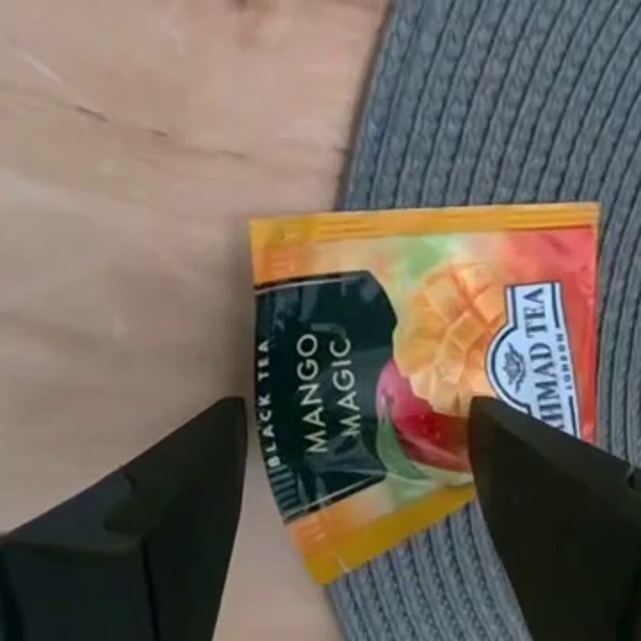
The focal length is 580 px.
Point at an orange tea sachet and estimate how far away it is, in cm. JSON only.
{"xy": [428, 303], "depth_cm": 10.3}
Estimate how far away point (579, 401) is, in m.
0.11
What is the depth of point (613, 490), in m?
0.07
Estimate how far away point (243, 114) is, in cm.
9.6
